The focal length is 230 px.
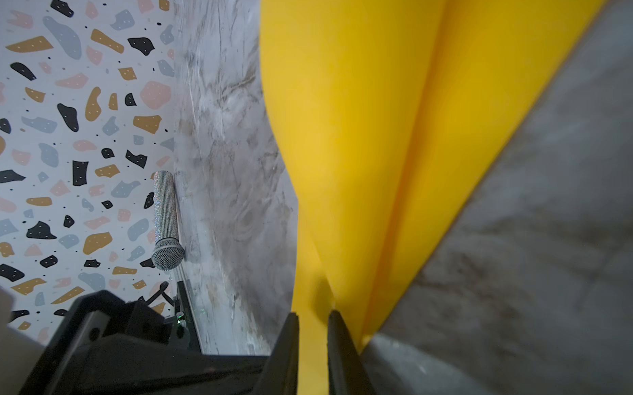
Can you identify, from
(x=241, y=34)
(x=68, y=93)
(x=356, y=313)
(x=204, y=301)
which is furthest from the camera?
(x=68, y=93)

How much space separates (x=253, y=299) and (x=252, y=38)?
6.93 inches

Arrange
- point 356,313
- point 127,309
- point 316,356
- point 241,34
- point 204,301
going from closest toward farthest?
point 356,313 < point 316,356 < point 127,309 < point 241,34 < point 204,301

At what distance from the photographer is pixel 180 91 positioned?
41.3 centimetres

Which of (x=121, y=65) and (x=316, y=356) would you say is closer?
(x=316, y=356)

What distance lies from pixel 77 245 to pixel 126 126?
0.920 feet

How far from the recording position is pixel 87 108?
46.0 centimetres

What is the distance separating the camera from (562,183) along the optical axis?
46 mm

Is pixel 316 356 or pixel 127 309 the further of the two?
pixel 127 309

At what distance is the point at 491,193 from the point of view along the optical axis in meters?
0.054

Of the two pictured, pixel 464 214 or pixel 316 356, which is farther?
pixel 316 356

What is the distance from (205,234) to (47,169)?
0.447 metres

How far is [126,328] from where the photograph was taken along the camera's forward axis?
13.0 centimetres

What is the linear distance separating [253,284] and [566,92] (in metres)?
0.177

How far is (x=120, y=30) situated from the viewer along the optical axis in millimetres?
451

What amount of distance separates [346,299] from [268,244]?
0.077 metres

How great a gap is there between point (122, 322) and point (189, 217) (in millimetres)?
268

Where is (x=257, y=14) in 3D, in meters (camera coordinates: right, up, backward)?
(-0.039, 0.113, -0.148)

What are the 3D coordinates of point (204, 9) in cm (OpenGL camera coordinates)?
(-12.8, 20.1, -25.6)

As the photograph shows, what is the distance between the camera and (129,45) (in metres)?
0.465

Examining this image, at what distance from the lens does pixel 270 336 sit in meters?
0.152

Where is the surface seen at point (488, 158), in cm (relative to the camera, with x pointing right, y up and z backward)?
(4.0, 0.8, -5.3)

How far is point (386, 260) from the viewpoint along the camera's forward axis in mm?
73
